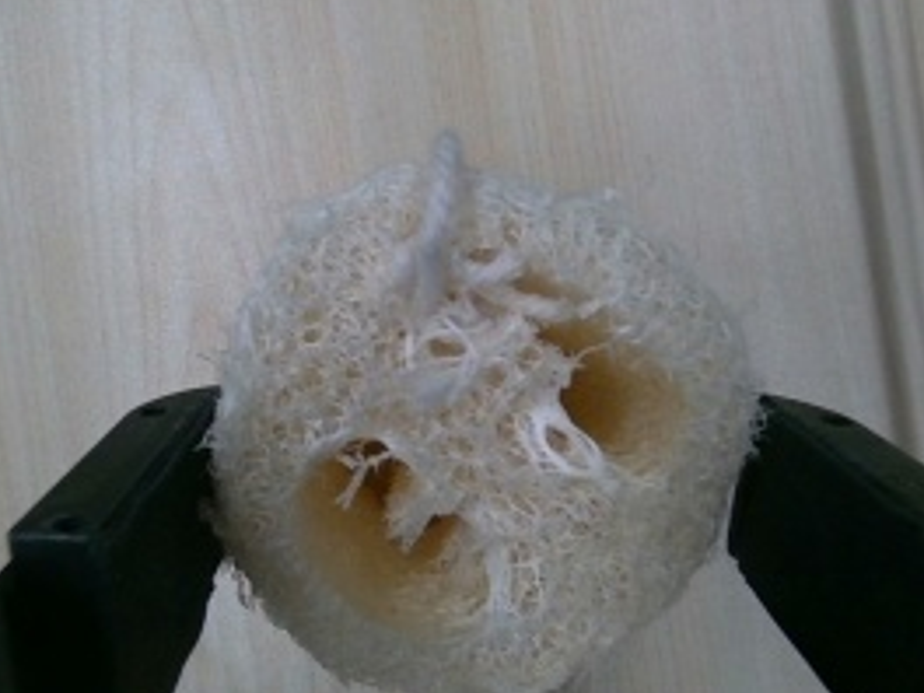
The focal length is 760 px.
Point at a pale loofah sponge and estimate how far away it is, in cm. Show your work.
Location: (481, 439)
Edges: (375, 683), (568, 199)
Span in pixels = sqrt((568 - 375)^2 + (683 - 199)^2) = 521 px
Real span ≈ 5.0 cm
Distance from the camera = focal length * real span / span in pixels = 760 * 5.0 / 521 = 7.3 cm
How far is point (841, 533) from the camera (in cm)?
7.3
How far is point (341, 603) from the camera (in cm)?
7.4
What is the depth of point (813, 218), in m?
0.155
